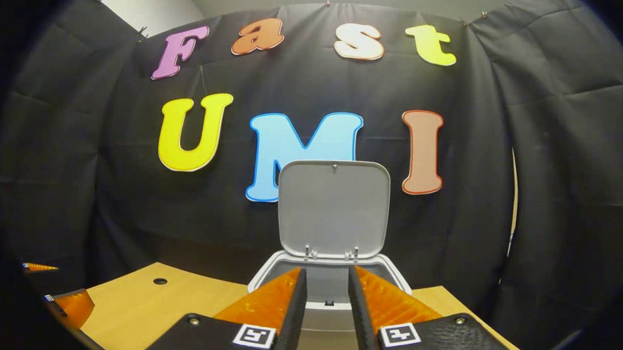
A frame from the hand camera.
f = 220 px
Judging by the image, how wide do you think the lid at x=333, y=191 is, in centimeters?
19.4 cm
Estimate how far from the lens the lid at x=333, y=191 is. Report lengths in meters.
0.373 m
